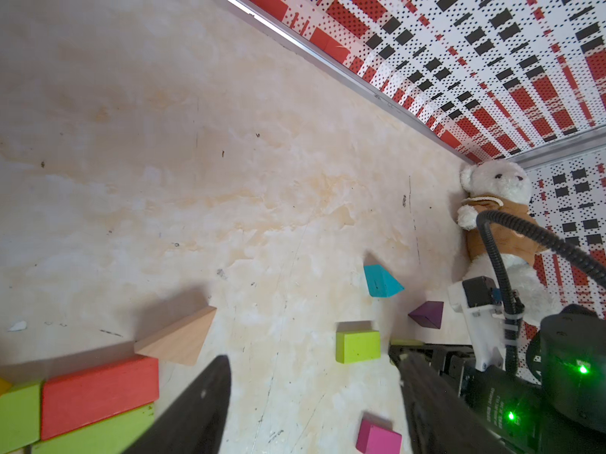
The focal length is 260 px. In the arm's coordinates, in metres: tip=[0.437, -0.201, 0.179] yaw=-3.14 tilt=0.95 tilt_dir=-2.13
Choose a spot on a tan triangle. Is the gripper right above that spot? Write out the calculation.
Tan triangle: at (180, 339)
Spot straight below the gripper: (203, 334)
Gap right in the image ≈ -0.023 m
Gap up in the image ≈ 0.000 m
Image right, in the arm's axes = (cos(yaw), sin(yaw)) = (cos(-3.14), sin(-3.14)) = (-1.000, -0.002)
Image up, in the arm's axes = (-sin(yaw), cos(yaw)) = (0.002, -1.000)
Move = gap right × image right + gap up × image up = -0.023 × (-1.000, -0.002) + 0.000 × (0.002, -1.000) = (0.023, 0.000) m
Goal = tip + move = (0.437, -0.201) + (0.023, 0.000) = (0.460, -0.201) m
Distance to move = √(0.023² + 0.000²) = 0.023 m
Lined up (within 0.02 m)? 0.023 ≥ 0.02, so no
